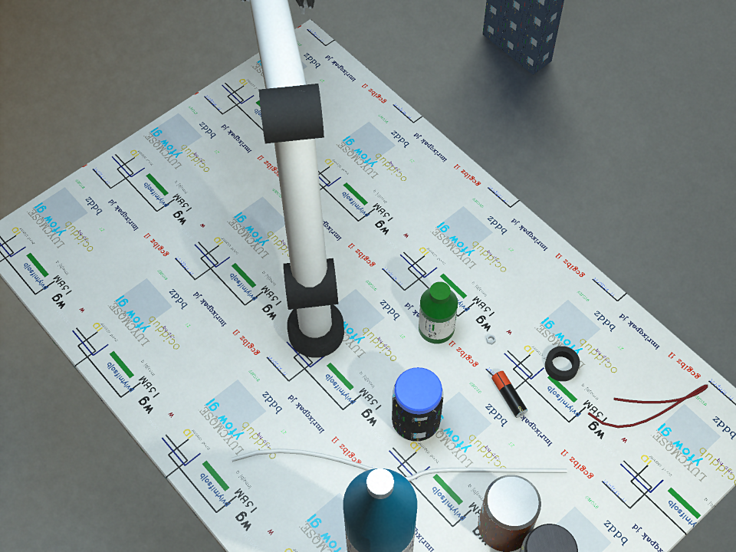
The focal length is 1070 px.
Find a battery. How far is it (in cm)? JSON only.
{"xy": [509, 394], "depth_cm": 156.2}
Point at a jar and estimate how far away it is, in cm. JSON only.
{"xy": [417, 404], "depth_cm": 145.6}
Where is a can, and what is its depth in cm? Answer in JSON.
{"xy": [508, 512], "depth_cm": 138.2}
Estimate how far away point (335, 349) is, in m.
1.615
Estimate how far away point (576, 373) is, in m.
1.593
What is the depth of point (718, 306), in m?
2.595
